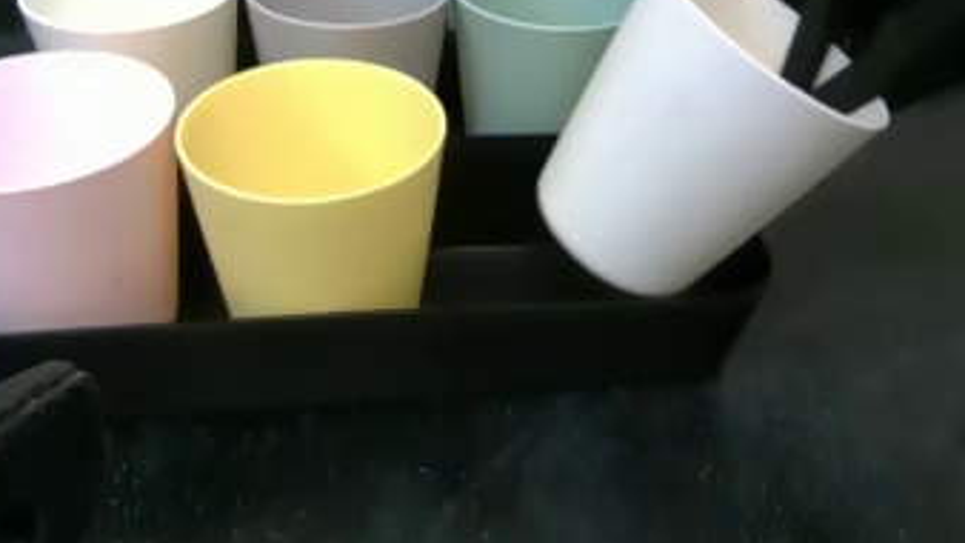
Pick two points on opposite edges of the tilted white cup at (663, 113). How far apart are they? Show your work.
Actual size ~ 6.4 cm
Edges: (605, 53), (768, 222)
Size in pixels = sqrt((768 - 605)**2 + (222 - 53)**2) = 235 px
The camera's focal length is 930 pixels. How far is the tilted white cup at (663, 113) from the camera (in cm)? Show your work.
Depth = focal length * actual size / size in pixels = 930 * 6.4 / 235 = 25.3 cm
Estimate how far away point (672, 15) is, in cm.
23.6
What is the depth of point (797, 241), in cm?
36.7
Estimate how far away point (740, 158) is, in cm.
23.8
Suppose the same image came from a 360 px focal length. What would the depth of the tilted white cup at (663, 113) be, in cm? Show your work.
Depth = focal length * actual size / size in pixels = 360 * 6.4 / 235 = 9.8 cm
